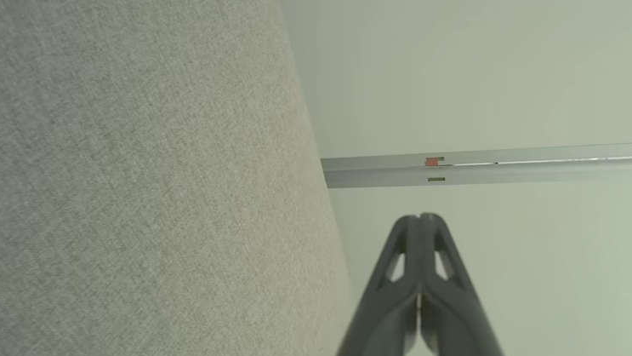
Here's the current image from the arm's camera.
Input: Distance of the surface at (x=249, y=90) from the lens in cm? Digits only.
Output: 32.1
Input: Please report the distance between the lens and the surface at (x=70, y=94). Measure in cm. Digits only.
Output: 18.7
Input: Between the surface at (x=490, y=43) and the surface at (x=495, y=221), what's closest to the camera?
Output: surface at (x=490, y=43)
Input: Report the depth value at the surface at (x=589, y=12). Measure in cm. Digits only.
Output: 56.3
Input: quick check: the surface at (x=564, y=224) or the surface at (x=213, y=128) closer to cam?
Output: surface at (x=213, y=128)
